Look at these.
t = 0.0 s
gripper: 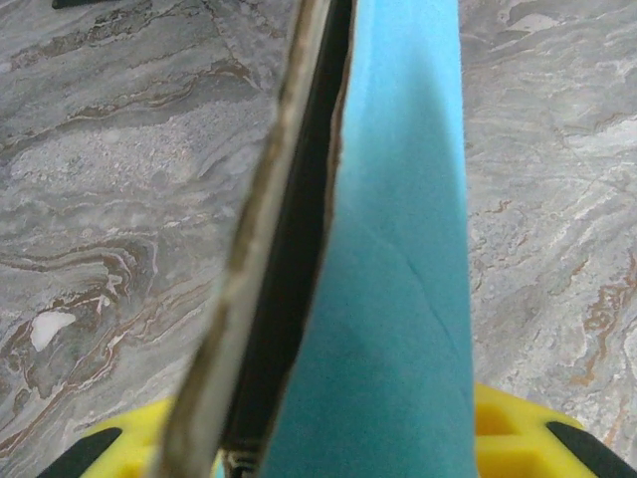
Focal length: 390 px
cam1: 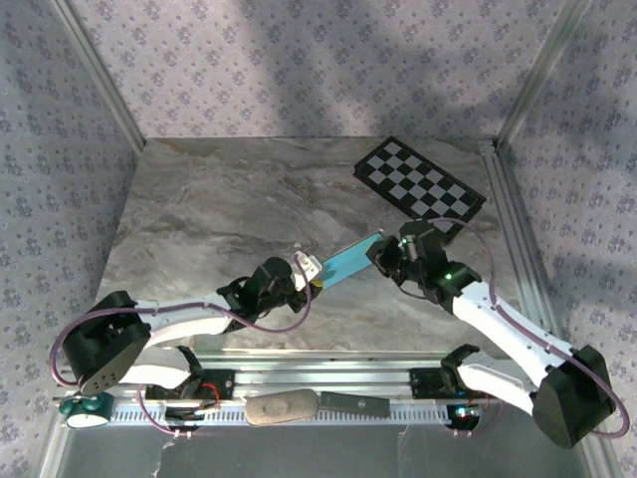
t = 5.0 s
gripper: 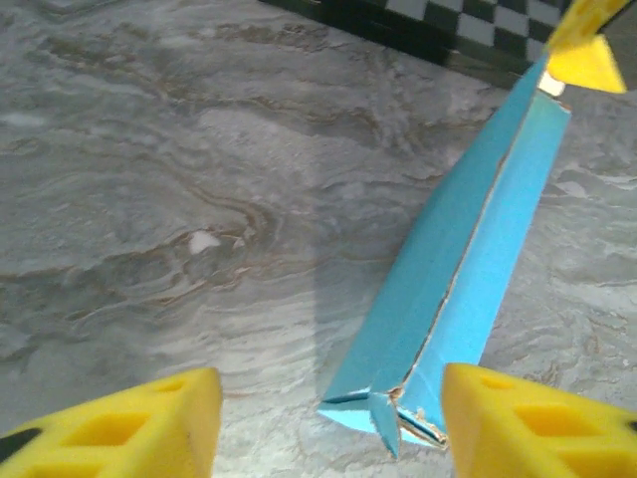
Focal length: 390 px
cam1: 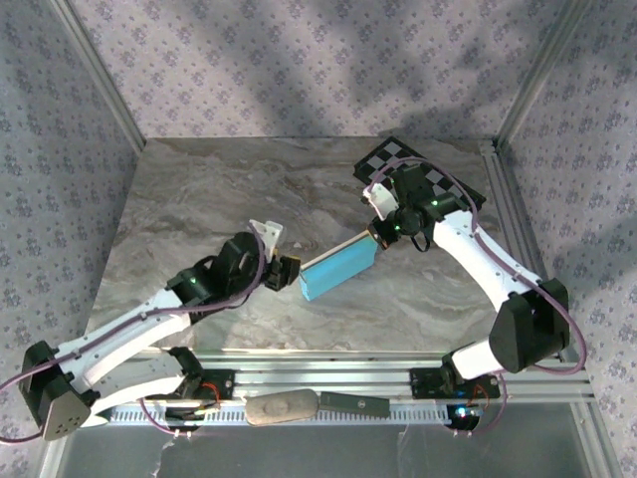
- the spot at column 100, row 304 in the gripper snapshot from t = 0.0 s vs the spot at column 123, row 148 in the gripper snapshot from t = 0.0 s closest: The spot at column 100, row 304 in the gripper snapshot from t = 0.0 s.
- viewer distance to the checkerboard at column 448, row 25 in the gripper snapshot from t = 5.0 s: 41.0 centimeters.
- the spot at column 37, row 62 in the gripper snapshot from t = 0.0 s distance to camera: 30.0 centimeters.
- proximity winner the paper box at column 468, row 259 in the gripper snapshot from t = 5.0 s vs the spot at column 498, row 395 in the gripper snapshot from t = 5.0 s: The spot at column 498, row 395 in the gripper snapshot from t = 5.0 s.
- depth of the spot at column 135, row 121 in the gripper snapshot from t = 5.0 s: 33.1 centimeters.
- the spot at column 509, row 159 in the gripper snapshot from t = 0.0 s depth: 22.3 centimeters.
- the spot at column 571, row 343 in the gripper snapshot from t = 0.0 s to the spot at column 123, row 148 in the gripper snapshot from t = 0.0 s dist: 27.1 centimeters.
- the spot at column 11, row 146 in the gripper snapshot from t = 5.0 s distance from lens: 29.9 centimeters.
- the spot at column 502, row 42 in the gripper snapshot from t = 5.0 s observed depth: 41.4 centimeters.
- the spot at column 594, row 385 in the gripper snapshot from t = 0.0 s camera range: 16.2 centimeters.
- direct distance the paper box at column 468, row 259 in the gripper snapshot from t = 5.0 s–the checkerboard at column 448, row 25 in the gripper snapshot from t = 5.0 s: 34.3 centimeters.
